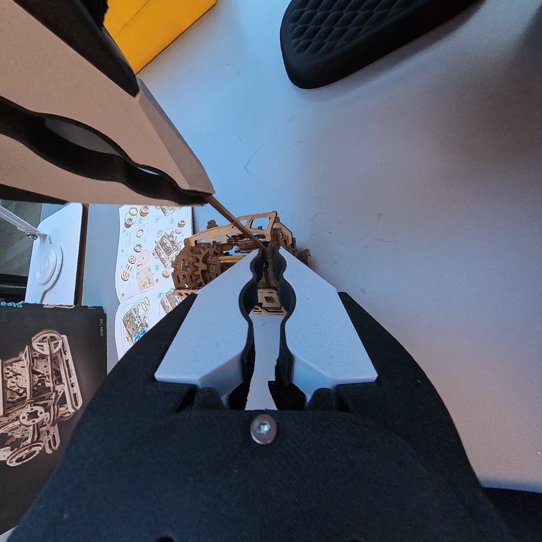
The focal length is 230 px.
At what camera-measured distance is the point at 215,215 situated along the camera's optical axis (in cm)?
26.4

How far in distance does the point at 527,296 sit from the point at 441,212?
0.072 m

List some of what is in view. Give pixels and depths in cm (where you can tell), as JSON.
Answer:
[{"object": "wooden model", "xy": [234, 252]}, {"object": "table", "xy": [381, 205], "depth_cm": 18.7}, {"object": "white sheet", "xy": [146, 255], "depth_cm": 29.5}, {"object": "black box", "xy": [50, 369], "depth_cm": 24.7}]

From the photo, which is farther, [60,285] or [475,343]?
[60,285]

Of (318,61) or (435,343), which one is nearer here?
(435,343)

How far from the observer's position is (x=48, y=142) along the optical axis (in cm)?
8.7

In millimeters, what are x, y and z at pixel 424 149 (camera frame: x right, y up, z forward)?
(122, 96, 181)

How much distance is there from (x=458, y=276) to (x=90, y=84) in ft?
0.699

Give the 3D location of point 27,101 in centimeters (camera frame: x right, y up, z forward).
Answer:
(-7.4, 5.1, 6.9)

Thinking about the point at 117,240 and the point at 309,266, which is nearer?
the point at 309,266

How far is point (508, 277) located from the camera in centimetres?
14.5

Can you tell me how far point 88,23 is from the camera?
61 mm

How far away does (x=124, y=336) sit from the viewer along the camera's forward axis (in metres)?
0.283

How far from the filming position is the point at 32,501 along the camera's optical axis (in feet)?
0.680

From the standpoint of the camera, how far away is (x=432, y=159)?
0.177 metres

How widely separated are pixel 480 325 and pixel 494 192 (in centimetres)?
9.1

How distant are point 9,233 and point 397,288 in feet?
13.058

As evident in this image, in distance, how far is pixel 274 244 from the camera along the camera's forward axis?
154mm
